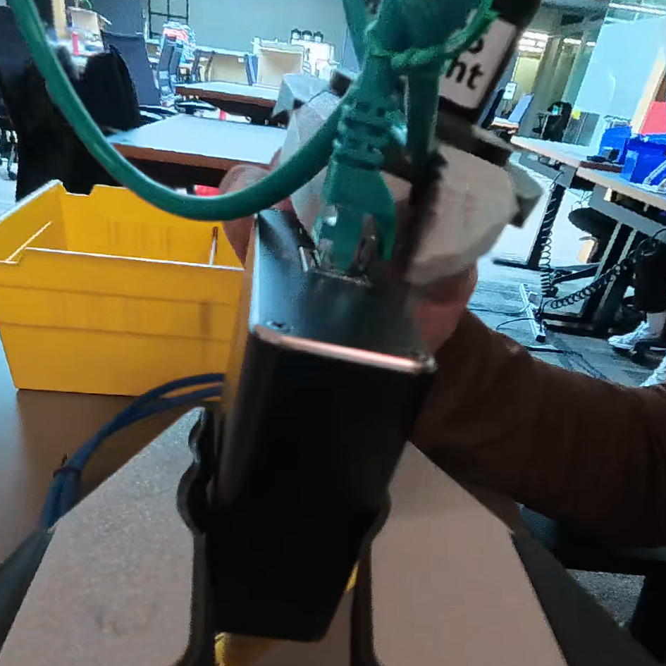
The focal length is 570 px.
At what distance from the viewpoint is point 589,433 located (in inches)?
14.11

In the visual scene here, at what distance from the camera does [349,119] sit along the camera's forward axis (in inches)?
4.08

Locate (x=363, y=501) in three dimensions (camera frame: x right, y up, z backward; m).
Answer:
(0.005, -0.029, -0.093)

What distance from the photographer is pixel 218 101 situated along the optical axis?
10.272 feet

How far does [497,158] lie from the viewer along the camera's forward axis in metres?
0.223

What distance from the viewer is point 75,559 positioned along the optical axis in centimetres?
7.8

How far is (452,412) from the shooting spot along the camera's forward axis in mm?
344

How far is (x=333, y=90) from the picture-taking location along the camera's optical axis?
0.215m

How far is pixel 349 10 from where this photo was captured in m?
0.151

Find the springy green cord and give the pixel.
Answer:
[356,189]
